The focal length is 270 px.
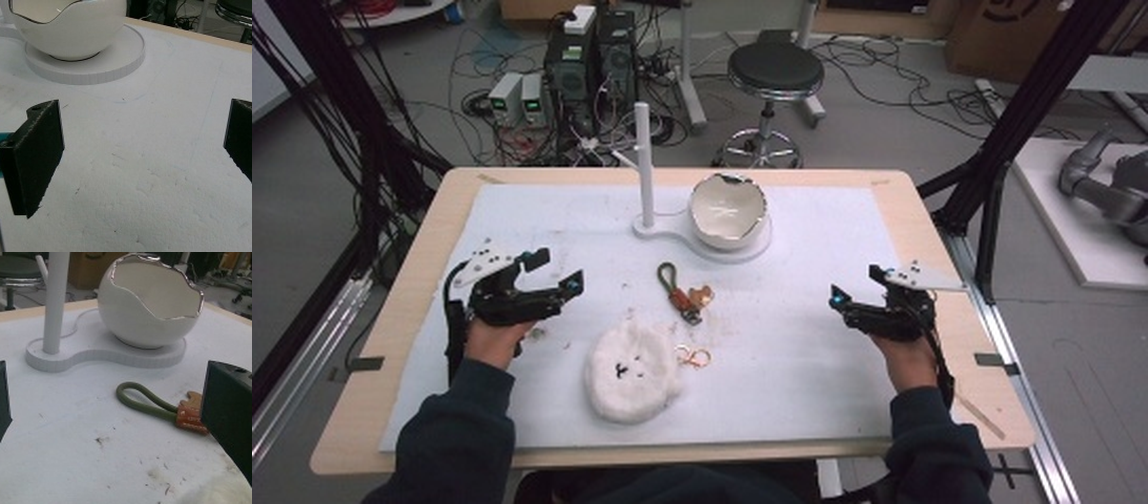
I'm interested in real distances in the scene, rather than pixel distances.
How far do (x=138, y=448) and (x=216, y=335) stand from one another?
339 millimetres

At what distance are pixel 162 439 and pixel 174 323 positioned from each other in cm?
14.2

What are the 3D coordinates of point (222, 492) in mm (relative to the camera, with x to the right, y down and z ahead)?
(74, 90, 224)

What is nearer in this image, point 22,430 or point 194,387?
point 22,430

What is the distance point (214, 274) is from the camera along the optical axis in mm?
4224

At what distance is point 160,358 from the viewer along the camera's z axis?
0.356 metres

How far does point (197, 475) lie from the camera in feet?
0.758

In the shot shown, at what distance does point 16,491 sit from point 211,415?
0.142m

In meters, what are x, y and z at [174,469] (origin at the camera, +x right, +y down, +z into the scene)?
(0.039, 0.075, 0.229)

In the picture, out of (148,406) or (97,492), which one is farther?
(148,406)

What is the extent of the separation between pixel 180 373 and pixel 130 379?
0.252ft

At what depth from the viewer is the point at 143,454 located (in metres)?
0.233

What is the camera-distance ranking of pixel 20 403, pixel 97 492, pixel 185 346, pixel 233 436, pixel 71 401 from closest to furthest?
pixel 233 436 < pixel 97 492 < pixel 20 403 < pixel 71 401 < pixel 185 346

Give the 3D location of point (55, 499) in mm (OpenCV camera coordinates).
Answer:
(-48, 84, 178)

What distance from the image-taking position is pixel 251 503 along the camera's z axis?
0.223 metres

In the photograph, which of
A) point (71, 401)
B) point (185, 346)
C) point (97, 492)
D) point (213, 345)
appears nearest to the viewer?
point (97, 492)

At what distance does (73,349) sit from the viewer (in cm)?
32.6

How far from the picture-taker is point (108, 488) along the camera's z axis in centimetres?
19.7

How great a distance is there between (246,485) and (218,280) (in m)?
4.372

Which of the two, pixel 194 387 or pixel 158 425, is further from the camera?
pixel 194 387

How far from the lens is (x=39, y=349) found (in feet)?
1.005

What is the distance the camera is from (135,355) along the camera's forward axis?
0.346m

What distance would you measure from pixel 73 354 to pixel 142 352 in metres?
0.093
